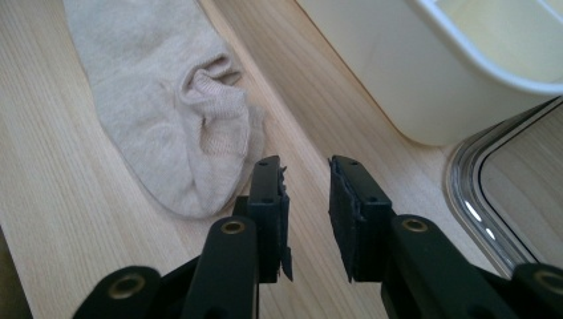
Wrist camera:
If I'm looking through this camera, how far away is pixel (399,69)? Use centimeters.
12.2
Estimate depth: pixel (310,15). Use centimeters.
17.4
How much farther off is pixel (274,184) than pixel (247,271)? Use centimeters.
2.8
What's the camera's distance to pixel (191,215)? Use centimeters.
15.5
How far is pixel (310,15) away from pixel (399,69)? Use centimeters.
7.8
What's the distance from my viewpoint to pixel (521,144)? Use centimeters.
15.6
